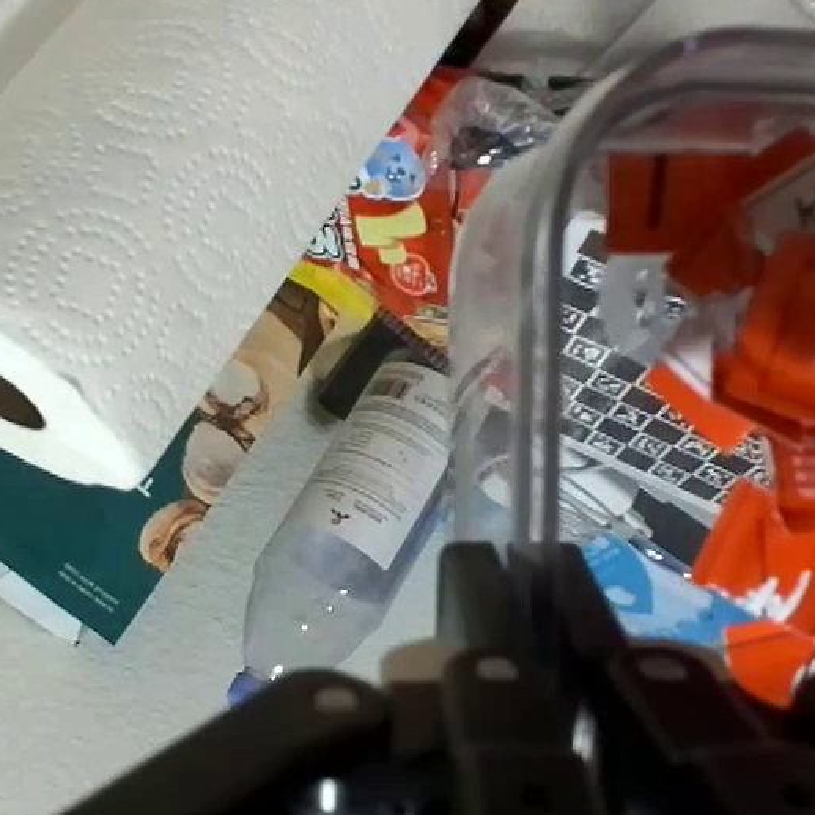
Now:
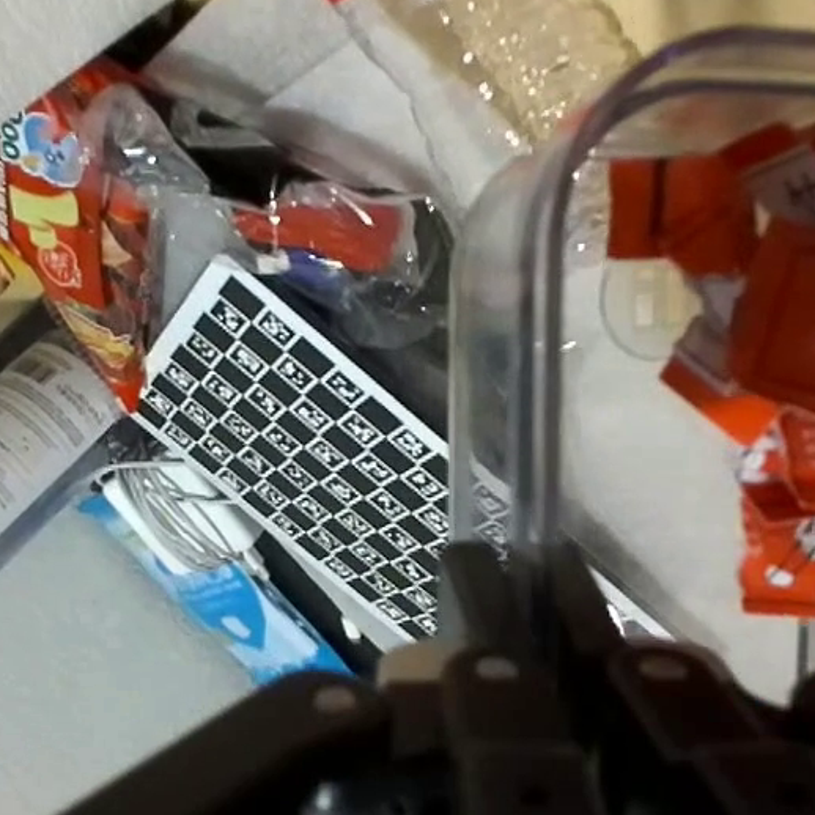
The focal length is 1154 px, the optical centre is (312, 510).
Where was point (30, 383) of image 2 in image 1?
[390, 401]
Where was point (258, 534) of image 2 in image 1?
[635, 492]
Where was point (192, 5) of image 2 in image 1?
out of view
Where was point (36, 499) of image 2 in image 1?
[424, 506]
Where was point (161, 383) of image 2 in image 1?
hidden
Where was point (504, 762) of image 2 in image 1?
on the gripper
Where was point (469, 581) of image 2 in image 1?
on the gripper
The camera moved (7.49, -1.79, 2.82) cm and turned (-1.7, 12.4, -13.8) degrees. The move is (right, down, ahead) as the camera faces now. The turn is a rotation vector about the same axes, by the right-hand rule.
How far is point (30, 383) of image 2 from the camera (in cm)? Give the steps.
Same point in image 1: (390, 401)
Lens distortion: small
Corrected for the turn = (390, 401) rotated by (1.7, -12.4, 13.8) degrees = (169, 358)
Parallax in x = 169 - 30 = 139 px
Pixels from centre = 169 - 312 = -143 px
Depth = (focal length * move right - pixels from centre * move ahead) / parallax = (1154 * 7.49 - (-143) * 2.82) / 139 = (8643.46 - (-403.26)) / 139 = 9046.72 / 139 = 65.1 cm
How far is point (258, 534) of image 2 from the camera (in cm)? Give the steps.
Same point in image 1: (635, 492)
Lens distortion: small
Corrected for the turn = (635, 492) rotated by (1.7, -12.4, 13.8) degrees = (379, 505)
Parallax in x = 379 - 258 = 121 px
Pixels from centre = 379 - 312 = 67 px
Depth = (focal length * move right - pixels from centre * move ahead) / parallax = (1154 * 7.49 - 67 * 2.82) / 121 = (8643.46 - 188.94) / 121 = 8454.52 / 121 = 69.9 cm
